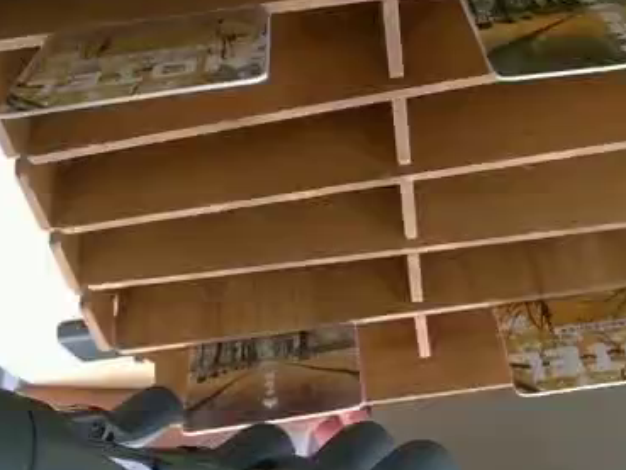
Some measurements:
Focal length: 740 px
Tell me how far into the scene the point at (301, 219) sits, measured from the camera.

Approximately 218 mm.

How far away from the viewer does the point at (569, 192) sit?

It's roughly 213 mm from the lens.

Depth of the cards at pixel (141, 60) from the viewer?

About 151 mm.

How far is it from the point at (604, 185) over to the cards at pixel (141, 60)?

Best guess: 135 mm.

which of the point at (19, 272) and the point at (326, 65) does the camera see from farther away

The more distant is the point at (19, 272).

How far away does the point at (598, 340) sit from the point where this was shot?

It's roughly 211 mm from the lens.

Check: the point at (604, 185) nearer than 340 mm to camera? (Y/N)

Y.

